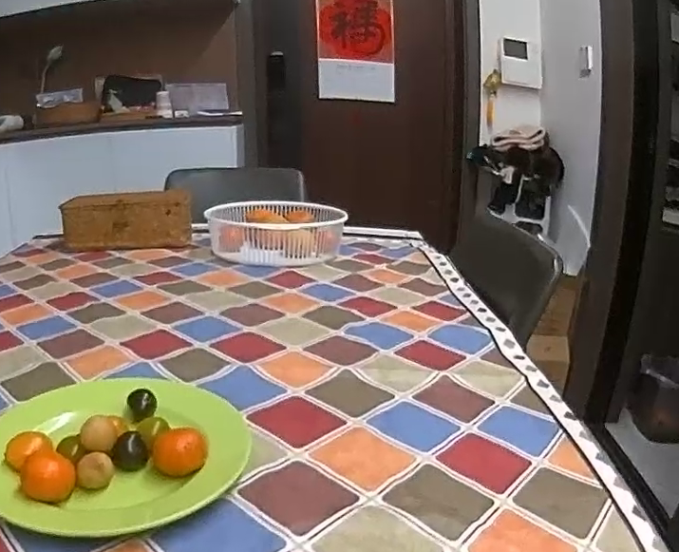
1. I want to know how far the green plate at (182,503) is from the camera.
Somewhere near 34.9 centimetres.
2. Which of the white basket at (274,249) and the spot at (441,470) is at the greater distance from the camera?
The white basket at (274,249).
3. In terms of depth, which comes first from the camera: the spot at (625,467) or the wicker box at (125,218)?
It looks like the wicker box at (125,218) is nearer.
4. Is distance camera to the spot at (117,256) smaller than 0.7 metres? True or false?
false
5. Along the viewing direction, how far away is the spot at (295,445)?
It's 46.3 centimetres away.
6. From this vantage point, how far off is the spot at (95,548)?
Around 31.5 centimetres.
